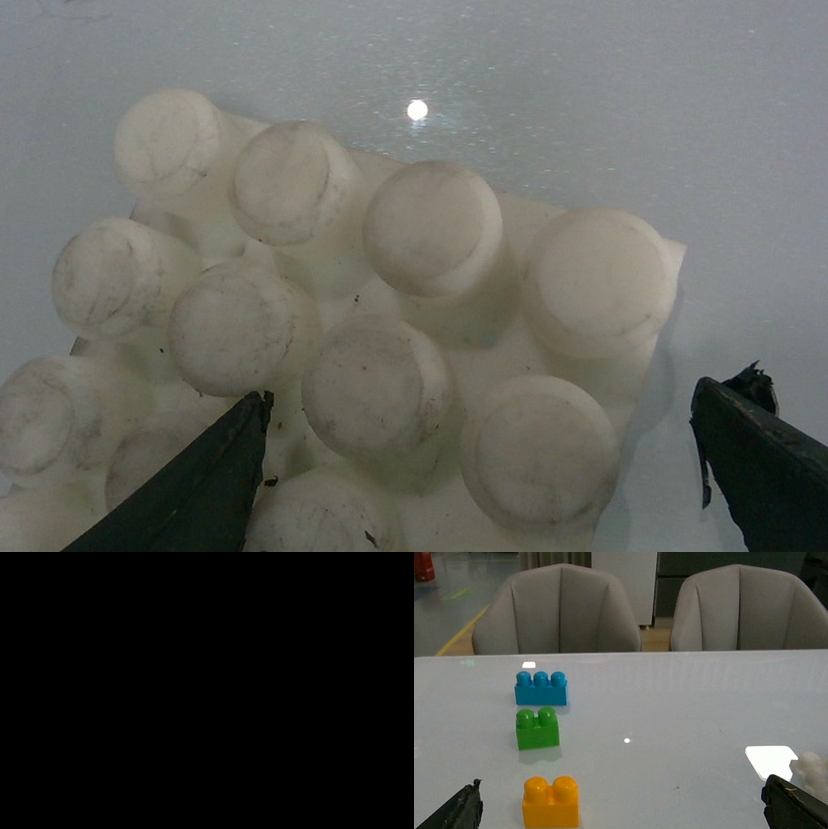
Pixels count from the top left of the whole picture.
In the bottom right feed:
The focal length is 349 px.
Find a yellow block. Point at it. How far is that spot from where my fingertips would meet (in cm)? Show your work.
Where the fingertips would meet: pixel (612, 779), depth ≈ 10.2 cm
Yellow block: pixel (551, 803), depth ≈ 38.2 cm
Ahead = object depth - fingertip depth = 38.2 - 10.2 = 28.0 cm
Right of the fingertips ≈ -4.2 cm
Down from the fingertips ≈ 8.6 cm
Straight-line distance = √(ahead² + right² + down²) = √(28.0² + (-4.2)² + 8.6²) = 29.6 cm
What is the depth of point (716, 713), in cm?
62.3
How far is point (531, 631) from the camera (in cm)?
104.8
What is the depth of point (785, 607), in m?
0.995
